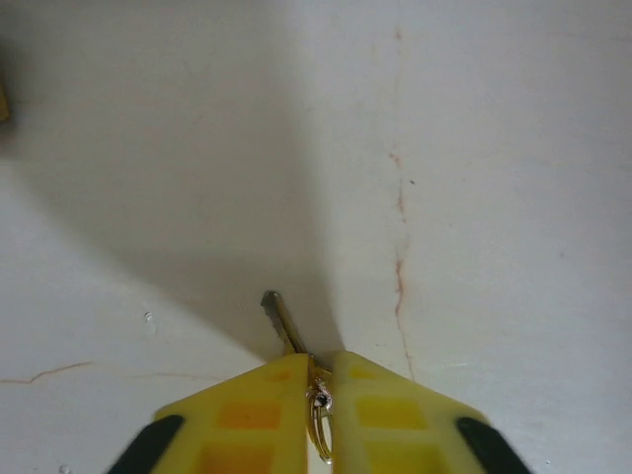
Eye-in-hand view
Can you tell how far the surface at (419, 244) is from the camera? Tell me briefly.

Maybe 8.7 centimeters.

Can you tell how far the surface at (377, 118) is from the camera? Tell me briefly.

Maybe 8.1 centimeters.

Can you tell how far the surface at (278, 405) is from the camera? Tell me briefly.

Maybe 7.0 centimeters.

